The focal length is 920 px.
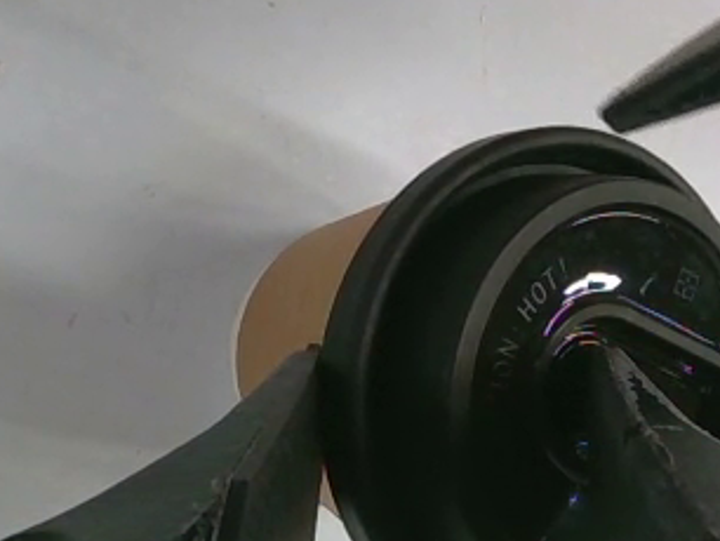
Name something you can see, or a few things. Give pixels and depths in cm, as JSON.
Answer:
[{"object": "glossy round black plastic lid", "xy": [643, 332], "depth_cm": 13.9}]

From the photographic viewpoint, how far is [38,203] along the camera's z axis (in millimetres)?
202

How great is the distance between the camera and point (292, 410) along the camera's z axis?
0.394ft

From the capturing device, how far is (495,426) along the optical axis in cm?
12.7

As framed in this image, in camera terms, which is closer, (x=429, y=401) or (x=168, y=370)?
(x=429, y=401)

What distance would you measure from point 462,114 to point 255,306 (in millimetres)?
80

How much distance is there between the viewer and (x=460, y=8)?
250 mm

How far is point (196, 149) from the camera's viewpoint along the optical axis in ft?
0.71

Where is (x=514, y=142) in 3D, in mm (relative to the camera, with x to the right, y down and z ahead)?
(24, -20, 140)

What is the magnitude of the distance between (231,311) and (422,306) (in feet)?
0.33

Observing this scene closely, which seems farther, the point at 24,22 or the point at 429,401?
the point at 24,22

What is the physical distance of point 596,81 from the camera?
27.1 centimetres

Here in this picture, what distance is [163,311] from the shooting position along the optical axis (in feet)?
0.70

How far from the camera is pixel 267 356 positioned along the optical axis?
20.5 cm

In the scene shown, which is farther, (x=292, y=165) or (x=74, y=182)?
(x=292, y=165)

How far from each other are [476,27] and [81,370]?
13.6cm

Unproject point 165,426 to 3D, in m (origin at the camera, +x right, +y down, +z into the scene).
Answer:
(-0.043, 0.035, 0.214)
